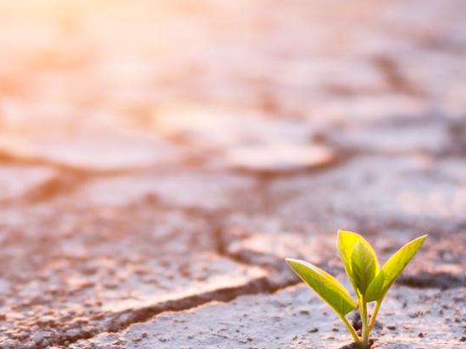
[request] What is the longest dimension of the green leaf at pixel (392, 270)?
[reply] 3.0 centimeters
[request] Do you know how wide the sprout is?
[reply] 4.2 centimeters
